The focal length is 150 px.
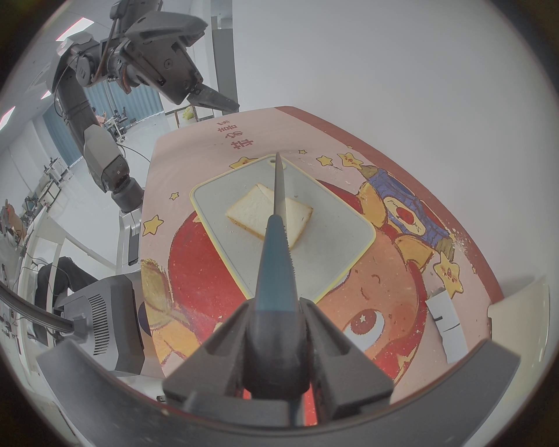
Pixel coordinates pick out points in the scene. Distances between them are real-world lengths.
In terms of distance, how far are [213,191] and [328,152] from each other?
10.69 inches

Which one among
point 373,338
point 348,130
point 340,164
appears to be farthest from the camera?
point 348,130

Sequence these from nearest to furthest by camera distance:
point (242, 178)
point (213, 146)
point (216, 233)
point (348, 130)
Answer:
point (216, 233) < point (242, 178) < point (213, 146) < point (348, 130)

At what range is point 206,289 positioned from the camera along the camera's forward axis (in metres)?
0.154

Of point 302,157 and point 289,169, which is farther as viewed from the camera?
point 302,157

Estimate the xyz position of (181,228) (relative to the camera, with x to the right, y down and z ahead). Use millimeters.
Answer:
(-145, 8, 200)

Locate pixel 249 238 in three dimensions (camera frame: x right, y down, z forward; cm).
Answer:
(-3.8, 2.0, 19.0)

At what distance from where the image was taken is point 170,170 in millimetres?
284

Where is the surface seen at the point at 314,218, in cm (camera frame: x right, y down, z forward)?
(5.1, -0.6, 21.1)

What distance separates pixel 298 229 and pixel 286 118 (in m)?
0.480

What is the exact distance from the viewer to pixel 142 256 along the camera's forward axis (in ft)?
0.555

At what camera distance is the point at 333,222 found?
20.9 cm

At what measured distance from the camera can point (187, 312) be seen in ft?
0.449

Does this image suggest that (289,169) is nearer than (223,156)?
Yes

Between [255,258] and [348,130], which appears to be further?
[348,130]

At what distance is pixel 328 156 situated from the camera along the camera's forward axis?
0.319m

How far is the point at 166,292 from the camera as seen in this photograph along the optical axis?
146mm

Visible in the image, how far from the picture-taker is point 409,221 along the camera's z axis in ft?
0.714

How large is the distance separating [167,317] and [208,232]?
119 millimetres

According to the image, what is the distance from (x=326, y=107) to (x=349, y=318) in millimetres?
611

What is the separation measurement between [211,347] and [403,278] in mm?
227

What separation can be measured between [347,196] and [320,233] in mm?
97

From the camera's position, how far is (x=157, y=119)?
3223mm
